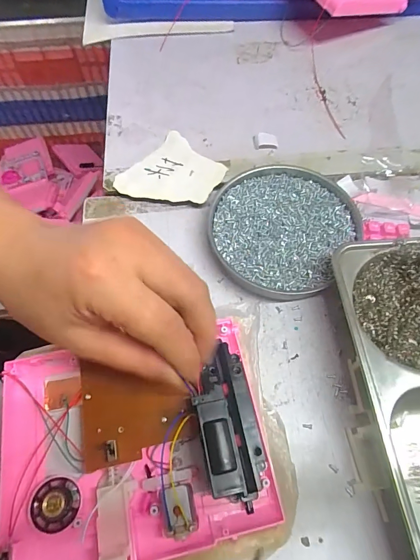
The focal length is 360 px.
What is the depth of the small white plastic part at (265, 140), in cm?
38.5
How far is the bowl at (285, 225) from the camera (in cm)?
33.4
